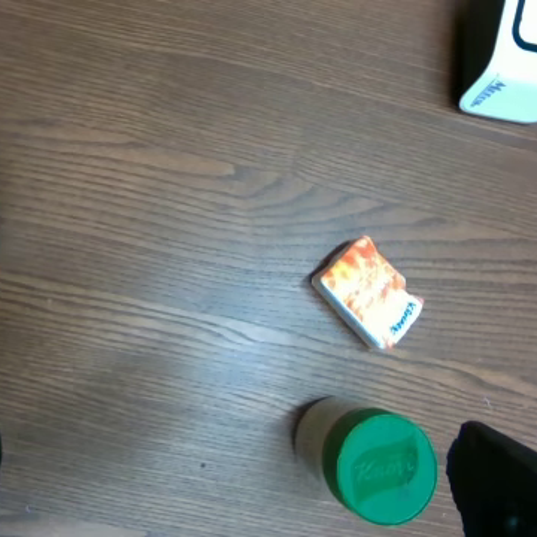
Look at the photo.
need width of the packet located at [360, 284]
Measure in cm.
7.6 cm.
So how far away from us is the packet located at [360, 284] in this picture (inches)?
14.3 in.
